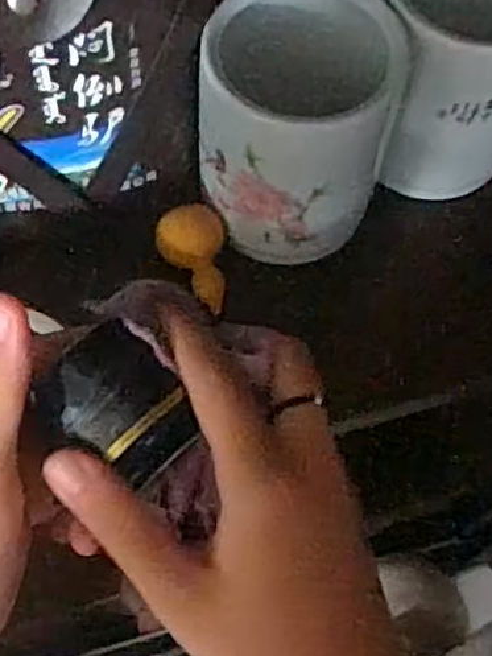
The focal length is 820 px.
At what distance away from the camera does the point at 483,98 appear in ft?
1.400

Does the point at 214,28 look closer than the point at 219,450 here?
No

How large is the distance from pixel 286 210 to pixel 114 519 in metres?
0.223

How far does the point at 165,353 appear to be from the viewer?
0.257 meters

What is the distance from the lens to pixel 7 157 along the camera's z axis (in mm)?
418

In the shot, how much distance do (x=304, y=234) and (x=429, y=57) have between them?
104 mm

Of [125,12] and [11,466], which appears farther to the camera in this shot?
[125,12]

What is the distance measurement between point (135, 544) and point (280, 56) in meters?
0.250

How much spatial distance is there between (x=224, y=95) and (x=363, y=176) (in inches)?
3.58

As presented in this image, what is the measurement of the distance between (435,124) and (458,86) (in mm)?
23

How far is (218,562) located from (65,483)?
0.169ft

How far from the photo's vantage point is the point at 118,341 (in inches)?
10.10

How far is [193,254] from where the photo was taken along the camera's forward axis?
448 mm

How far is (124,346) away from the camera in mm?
257

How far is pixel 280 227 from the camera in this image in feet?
1.431

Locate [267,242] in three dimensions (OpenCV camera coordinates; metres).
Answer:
(0.011, -0.046, 0.449)

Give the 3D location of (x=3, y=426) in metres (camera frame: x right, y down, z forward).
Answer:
(-0.071, 0.029, 0.233)

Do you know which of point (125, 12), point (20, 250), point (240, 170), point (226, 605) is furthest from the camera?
point (20, 250)

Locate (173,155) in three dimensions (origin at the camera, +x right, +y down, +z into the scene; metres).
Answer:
(-0.040, -0.093, 0.453)

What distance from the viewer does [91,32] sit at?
36.6 cm

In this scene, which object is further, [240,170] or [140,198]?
[140,198]

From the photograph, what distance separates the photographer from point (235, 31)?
0.394m

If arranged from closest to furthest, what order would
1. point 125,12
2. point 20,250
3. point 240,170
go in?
point 125,12 → point 240,170 → point 20,250
